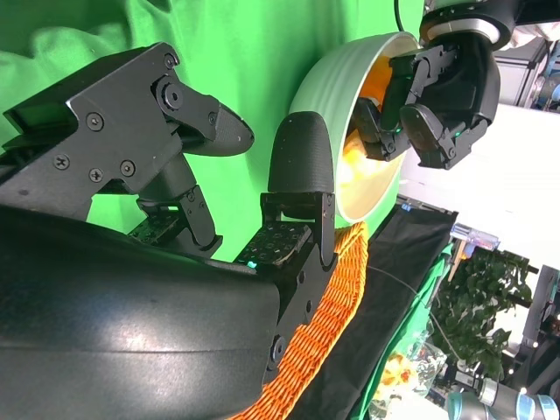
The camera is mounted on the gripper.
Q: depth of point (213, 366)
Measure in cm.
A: around 8.5 centimetres
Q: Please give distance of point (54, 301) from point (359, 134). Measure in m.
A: around 0.318 metres
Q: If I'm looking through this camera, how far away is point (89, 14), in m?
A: around 0.196 metres
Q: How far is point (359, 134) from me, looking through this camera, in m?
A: around 0.342 metres
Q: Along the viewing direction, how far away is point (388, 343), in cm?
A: around 95.5 centimetres
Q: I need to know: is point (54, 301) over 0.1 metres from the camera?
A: no
